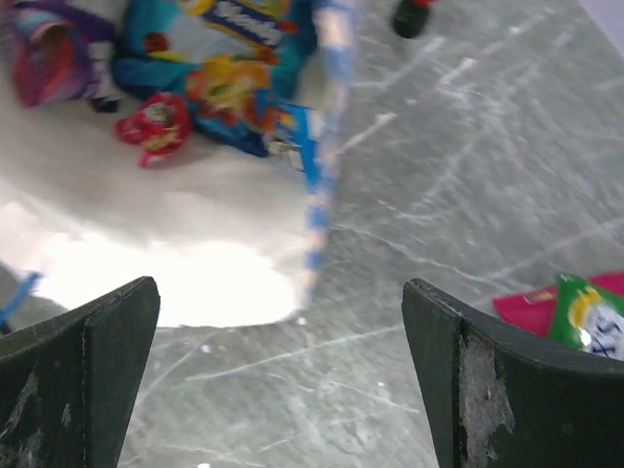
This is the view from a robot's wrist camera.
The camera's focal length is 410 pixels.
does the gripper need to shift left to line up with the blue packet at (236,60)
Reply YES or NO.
YES
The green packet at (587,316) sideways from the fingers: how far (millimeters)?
right: 267 millimeters
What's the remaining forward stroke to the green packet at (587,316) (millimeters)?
96 millimeters
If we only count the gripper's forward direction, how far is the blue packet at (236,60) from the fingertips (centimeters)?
27.6 centimeters
